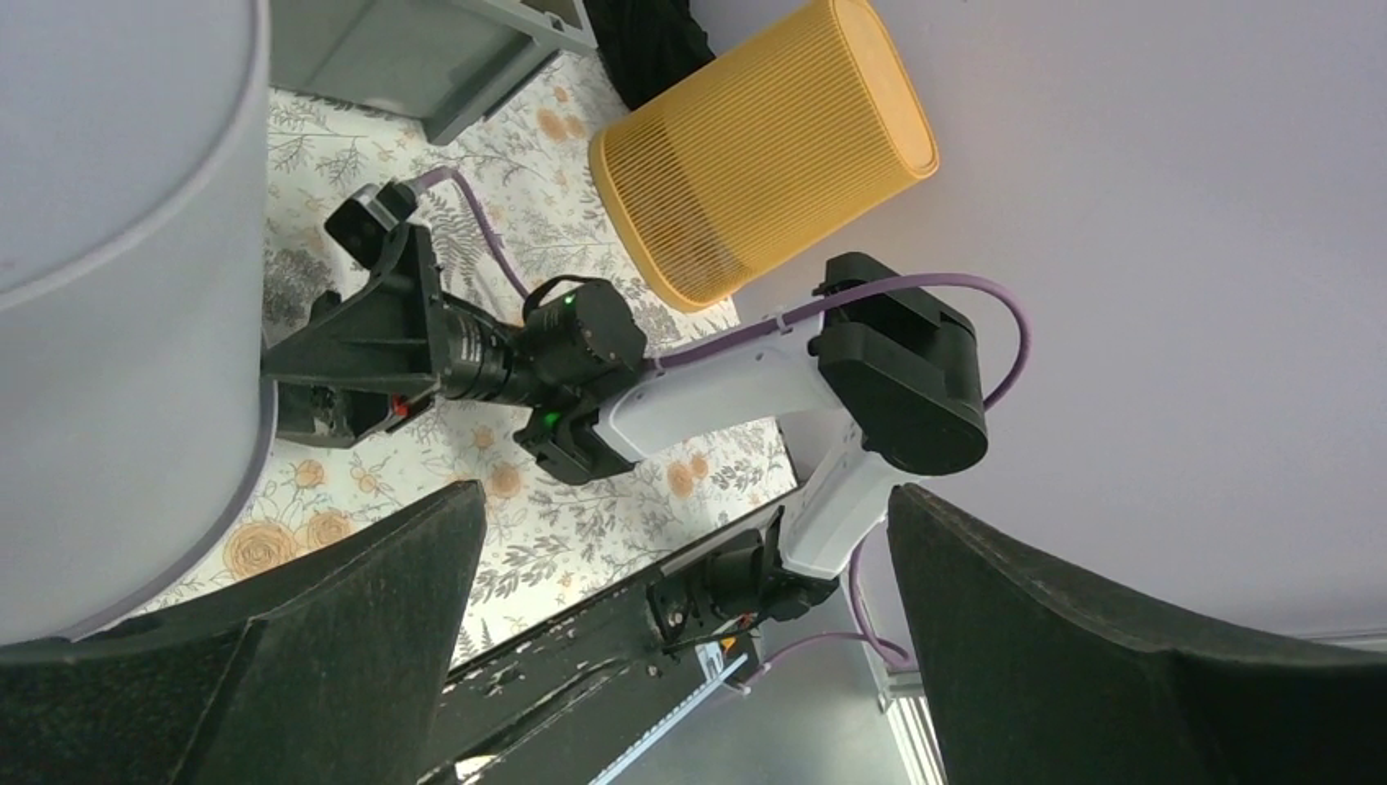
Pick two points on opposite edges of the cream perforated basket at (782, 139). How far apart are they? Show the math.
Physical span ≈ 20.7 cm
Opposite edges: (711, 64), (816, 239)
Span in pixels = √((816 − 711)² + (239 − 64)²) = 204 px
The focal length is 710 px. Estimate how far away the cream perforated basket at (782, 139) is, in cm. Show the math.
Distance = focal length × physical span ÷ span in pixels = 710 × 20.7 ÷ 204 = 72.0 cm
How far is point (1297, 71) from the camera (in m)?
0.654
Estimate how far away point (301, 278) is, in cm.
48.6
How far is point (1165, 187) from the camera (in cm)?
72.2
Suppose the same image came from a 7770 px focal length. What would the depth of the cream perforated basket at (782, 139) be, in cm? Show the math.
Distance = focal length × physical span ÷ span in pixels = 7770 × 20.7 ÷ 204 = 788.4 cm
